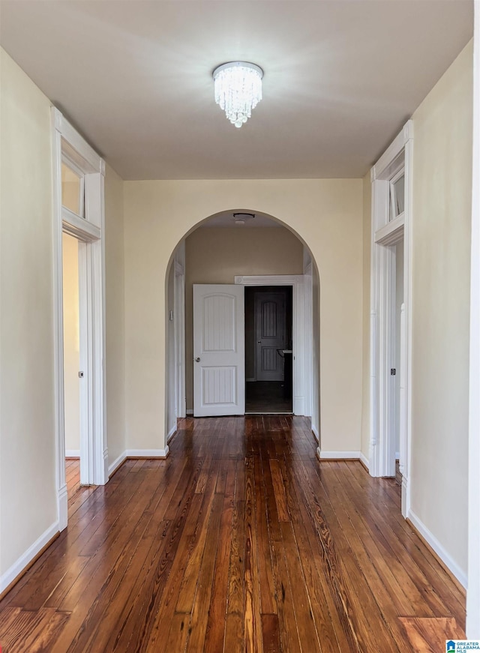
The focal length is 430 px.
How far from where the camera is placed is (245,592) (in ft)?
7.27

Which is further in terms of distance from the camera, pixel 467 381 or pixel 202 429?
pixel 202 429

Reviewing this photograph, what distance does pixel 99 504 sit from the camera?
11.0ft

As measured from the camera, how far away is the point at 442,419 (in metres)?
2.52

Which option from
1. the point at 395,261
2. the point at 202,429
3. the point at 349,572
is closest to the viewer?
the point at 349,572

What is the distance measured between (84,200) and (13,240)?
60.2 inches

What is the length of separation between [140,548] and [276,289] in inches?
329

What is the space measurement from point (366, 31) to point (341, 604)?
2.81 metres

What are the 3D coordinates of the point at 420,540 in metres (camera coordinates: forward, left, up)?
(2.76, -1.14, -1.36)

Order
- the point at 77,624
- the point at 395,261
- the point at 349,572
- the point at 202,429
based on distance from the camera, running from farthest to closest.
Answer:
the point at 202,429, the point at 395,261, the point at 349,572, the point at 77,624

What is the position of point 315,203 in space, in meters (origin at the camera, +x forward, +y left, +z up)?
(4.41, -0.77, 1.25)

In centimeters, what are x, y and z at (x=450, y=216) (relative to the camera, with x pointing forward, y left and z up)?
(243, -118, 62)

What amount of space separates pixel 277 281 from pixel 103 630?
17.0ft

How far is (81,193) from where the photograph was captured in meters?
3.67

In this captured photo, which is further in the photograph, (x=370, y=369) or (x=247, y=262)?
(x=247, y=262)

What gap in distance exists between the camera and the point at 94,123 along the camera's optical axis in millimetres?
3135

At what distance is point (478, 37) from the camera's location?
1.71m

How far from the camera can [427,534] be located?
2711 millimetres

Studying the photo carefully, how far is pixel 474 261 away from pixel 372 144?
2.14m

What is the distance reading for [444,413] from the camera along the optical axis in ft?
8.16

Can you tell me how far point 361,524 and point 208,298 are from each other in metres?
4.12

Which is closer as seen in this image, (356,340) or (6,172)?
(6,172)

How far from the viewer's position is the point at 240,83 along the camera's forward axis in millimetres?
2396
